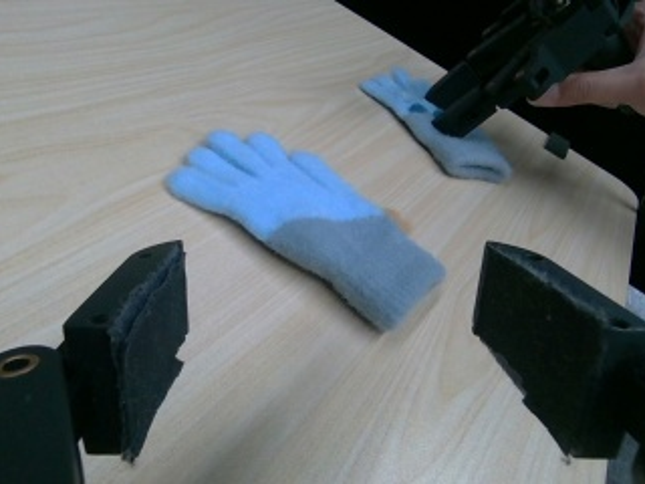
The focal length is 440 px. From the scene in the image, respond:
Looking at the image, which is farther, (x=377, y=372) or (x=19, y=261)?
(x=377, y=372)

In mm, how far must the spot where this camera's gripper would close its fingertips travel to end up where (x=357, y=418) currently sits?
72

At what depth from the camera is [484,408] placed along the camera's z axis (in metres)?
0.18

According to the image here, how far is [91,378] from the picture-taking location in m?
0.06

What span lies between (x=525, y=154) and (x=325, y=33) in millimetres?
212

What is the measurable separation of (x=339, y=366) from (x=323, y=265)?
1.59 inches

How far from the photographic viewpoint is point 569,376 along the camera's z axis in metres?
0.08

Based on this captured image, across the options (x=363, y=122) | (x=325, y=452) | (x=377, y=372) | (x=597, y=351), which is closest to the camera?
(x=597, y=351)

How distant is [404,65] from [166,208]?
1.060 feet

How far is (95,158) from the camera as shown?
0.19 metres

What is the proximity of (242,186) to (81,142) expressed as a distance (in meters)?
0.08

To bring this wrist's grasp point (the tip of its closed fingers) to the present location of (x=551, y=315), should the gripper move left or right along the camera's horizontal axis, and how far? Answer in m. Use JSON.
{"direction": "right", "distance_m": 0.038}

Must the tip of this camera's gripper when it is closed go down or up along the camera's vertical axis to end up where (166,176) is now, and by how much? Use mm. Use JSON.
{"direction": "up", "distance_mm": 38}

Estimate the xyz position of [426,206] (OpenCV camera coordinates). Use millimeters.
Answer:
(62, -21, 270)

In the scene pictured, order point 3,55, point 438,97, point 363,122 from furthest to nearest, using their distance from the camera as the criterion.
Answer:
point 438,97 > point 363,122 > point 3,55

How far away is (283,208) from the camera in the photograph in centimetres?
20.0

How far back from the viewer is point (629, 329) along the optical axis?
2.73 inches

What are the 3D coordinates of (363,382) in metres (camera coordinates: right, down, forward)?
(0.015, 0.053, 0.168)

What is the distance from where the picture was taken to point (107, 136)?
8.12 inches

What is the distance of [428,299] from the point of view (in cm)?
21.3

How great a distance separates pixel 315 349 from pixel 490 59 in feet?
0.91

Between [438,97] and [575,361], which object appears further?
[438,97]

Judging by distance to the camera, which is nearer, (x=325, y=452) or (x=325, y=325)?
(x=325, y=452)

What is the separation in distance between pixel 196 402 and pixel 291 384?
3.4 centimetres

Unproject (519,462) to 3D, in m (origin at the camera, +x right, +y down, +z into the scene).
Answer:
(0.074, 0.083, 0.169)

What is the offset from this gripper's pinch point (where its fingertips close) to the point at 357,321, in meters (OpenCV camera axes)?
(0.012, 0.027, 0.074)

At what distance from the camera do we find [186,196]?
194mm
